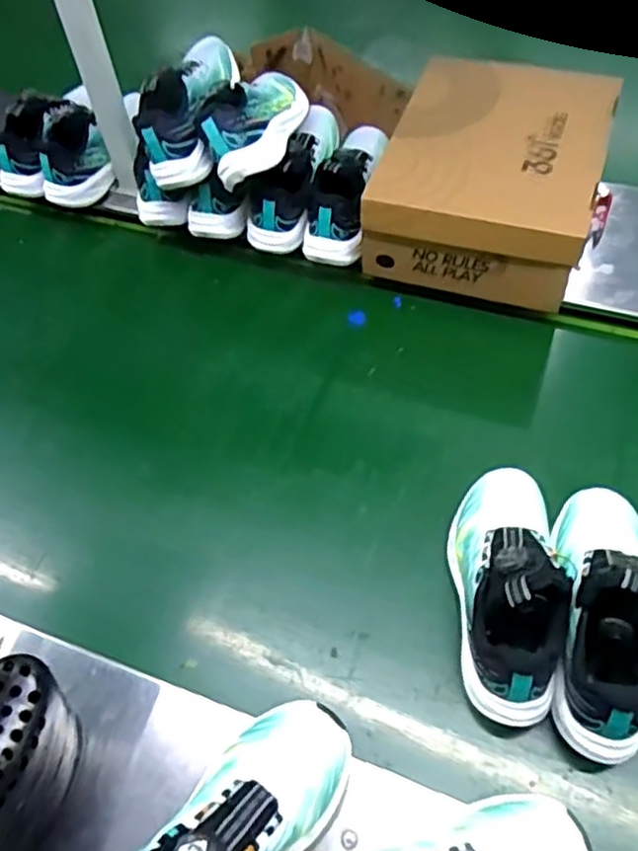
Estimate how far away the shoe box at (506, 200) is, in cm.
86.9
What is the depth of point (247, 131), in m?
0.803
